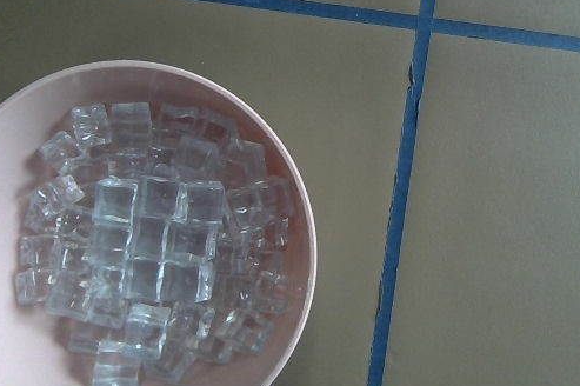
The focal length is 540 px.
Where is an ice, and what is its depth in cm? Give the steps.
Position in the image: (90, 121)
Edges: (86, 106), (95, 144)
Size in pixels = √((95 − 86)² + (144 − 106)²) = 39 px
Real size ≈ 2.3 cm
Distance = focal length × real size / size in pixels = 540 × 2.3 / 39 = 31.8 cm
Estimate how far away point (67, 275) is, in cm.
32.7
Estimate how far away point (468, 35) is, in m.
0.380
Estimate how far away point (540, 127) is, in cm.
37.8
